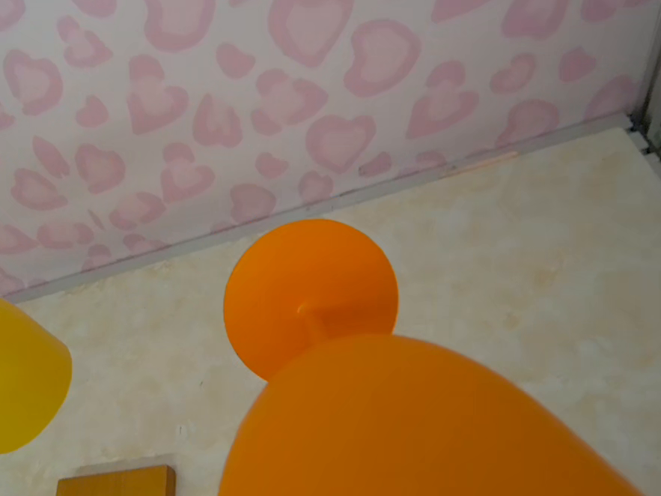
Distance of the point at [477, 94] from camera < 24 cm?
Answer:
No
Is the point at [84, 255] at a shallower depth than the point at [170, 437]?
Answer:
No
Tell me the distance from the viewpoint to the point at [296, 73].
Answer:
50.8 cm
